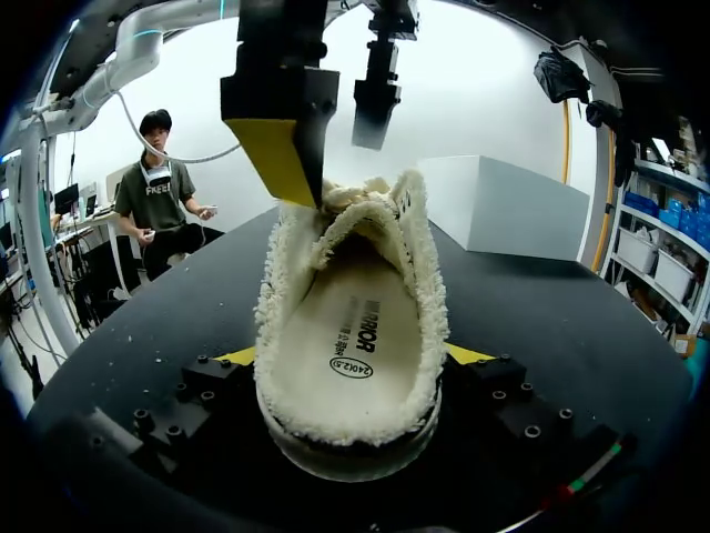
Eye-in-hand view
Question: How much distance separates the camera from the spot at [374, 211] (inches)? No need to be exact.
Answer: 5 in

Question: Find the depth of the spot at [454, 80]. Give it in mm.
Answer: 1115 mm

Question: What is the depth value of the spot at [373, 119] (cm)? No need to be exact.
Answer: 13 cm

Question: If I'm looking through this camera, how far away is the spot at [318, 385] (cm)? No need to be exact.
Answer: 7 cm

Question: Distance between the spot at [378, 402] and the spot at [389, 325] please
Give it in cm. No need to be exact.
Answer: 5 cm

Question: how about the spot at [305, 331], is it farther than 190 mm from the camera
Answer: no

